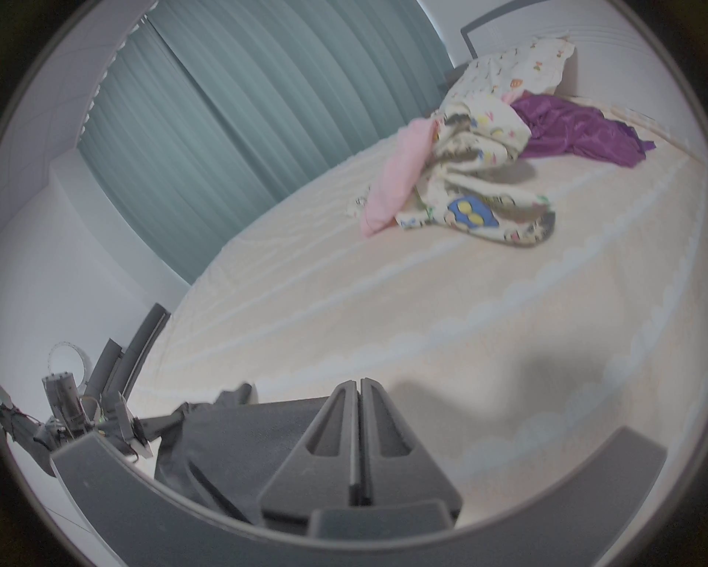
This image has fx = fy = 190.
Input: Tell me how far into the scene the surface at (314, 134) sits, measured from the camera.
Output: 1.106 metres
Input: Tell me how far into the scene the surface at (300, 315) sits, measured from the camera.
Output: 0.210 metres
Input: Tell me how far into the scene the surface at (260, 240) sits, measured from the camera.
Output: 0.611 metres
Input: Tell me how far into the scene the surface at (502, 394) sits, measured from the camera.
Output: 0.076 metres
